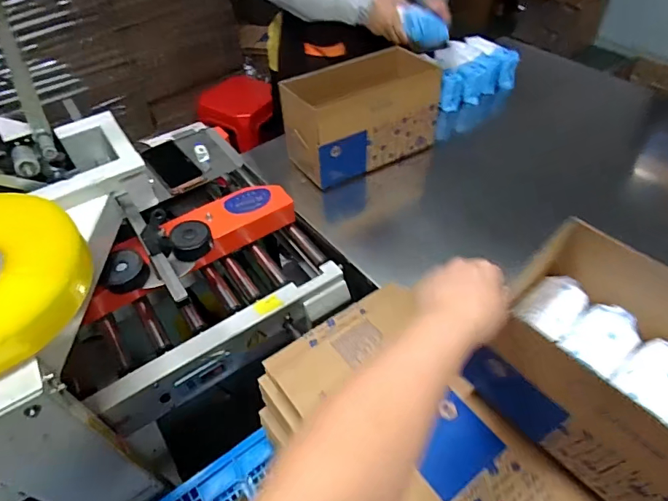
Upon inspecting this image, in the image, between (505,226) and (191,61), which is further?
(191,61)

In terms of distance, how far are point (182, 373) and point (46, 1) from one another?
1388 millimetres

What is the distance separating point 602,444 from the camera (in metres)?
0.442

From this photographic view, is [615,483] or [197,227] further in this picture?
[197,227]

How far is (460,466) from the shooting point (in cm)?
57.8

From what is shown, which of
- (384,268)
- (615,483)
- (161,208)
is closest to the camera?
(615,483)

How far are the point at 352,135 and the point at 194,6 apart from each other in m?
1.185

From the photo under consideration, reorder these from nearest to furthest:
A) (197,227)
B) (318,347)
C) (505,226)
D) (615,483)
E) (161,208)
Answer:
(615,483) < (318,347) < (197,227) < (161,208) < (505,226)

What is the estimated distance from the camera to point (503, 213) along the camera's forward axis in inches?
61.17

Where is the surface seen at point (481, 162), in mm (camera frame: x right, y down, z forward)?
(479, -288, 1432)

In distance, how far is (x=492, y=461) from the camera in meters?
0.580

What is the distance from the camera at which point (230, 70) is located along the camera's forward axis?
6.420 feet

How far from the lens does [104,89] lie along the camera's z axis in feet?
5.530

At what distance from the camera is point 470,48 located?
1227 millimetres

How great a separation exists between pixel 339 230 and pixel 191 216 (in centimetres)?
37.3

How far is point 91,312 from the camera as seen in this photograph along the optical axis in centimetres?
79.5

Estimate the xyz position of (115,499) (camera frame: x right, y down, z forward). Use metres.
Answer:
(-0.391, 0.445, 0.777)

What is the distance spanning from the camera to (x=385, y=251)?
1210 mm

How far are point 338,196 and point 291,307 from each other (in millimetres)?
317

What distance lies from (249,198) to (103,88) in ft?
3.814

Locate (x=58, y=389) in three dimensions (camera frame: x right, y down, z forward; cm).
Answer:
(-35.3, 17.8, 55.5)

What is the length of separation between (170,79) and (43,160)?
3.968ft

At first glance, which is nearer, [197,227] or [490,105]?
[197,227]
